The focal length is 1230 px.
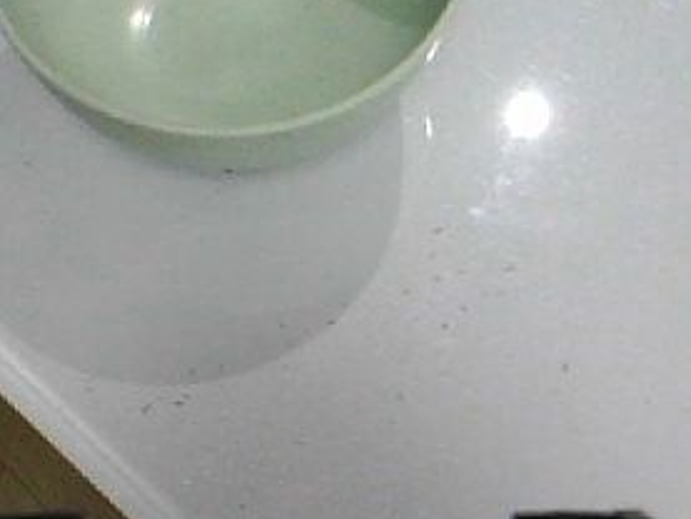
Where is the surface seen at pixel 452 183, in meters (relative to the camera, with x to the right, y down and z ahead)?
(0.032, -0.023, 0.372)

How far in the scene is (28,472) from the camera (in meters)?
1.121

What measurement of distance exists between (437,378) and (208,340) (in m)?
0.066

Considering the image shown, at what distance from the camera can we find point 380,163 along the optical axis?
14.71 inches

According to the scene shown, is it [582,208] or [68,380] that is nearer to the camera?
[68,380]

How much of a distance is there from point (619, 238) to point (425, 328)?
0.065 metres

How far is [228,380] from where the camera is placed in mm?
343

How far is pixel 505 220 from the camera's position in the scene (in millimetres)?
368

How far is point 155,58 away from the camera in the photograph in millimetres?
374

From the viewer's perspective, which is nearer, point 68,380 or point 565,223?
point 68,380

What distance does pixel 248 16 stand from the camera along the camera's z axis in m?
0.379

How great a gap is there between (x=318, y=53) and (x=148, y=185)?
0.215 feet

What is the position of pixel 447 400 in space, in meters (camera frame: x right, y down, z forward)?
(0.028, 0.039, 0.344)

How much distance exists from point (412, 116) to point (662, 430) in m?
0.119

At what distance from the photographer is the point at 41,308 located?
1.144ft

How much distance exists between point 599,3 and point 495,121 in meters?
0.057

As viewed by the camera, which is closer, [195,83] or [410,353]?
[410,353]

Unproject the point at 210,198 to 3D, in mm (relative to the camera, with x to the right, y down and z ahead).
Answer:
(-40, -18, 365)

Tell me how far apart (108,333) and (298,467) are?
67 millimetres

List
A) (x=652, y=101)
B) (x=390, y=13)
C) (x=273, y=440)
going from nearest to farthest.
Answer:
(x=273, y=440)
(x=390, y=13)
(x=652, y=101)

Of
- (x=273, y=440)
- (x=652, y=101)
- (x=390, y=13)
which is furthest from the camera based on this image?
(x=652, y=101)

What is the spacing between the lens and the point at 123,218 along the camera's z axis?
361mm

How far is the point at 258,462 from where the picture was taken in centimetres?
33.4
